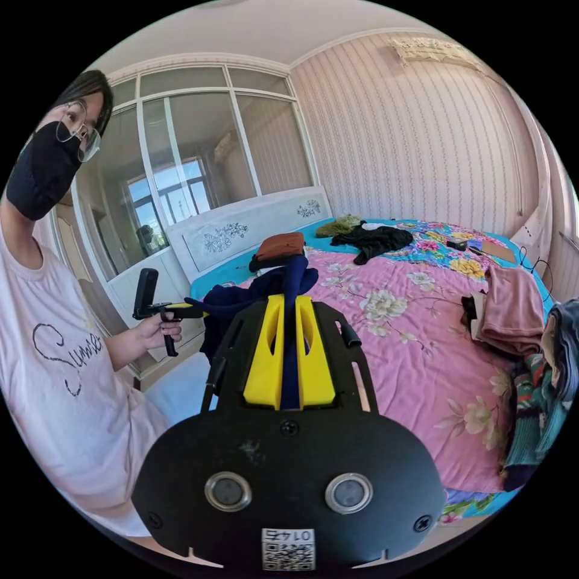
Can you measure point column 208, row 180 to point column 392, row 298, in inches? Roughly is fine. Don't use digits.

sixty-five inches

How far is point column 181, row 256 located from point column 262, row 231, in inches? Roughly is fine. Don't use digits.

thirty inches

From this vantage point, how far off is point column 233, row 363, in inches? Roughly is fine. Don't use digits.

three inches

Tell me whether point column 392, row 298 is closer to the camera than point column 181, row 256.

yep

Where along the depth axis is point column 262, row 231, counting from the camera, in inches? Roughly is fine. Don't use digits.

fifty-nine inches

